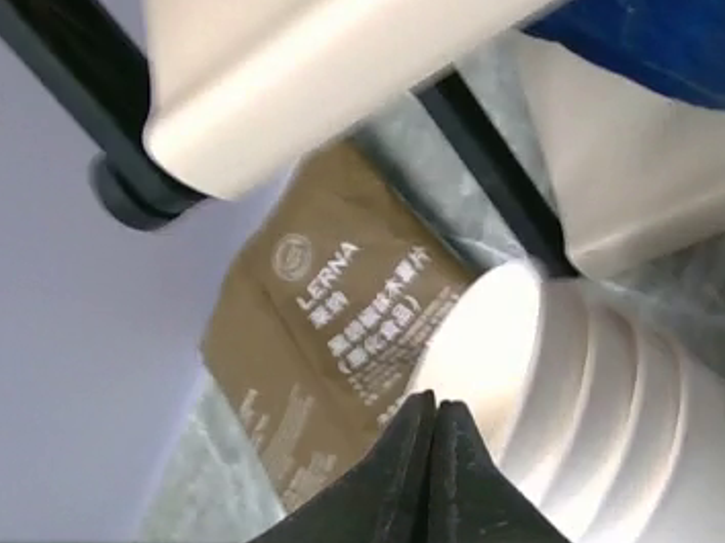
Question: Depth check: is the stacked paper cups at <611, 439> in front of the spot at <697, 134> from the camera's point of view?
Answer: yep

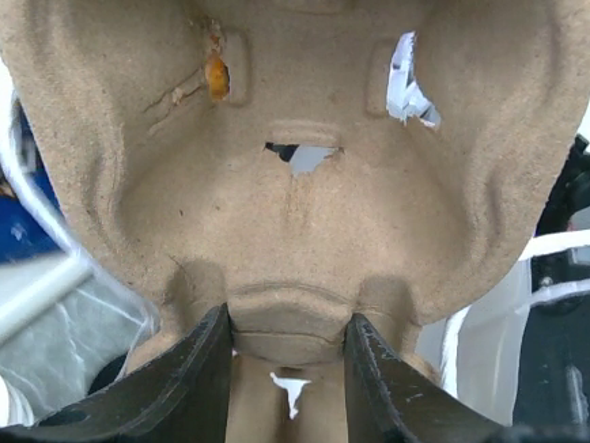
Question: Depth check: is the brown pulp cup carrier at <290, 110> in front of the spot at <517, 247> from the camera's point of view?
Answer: nope

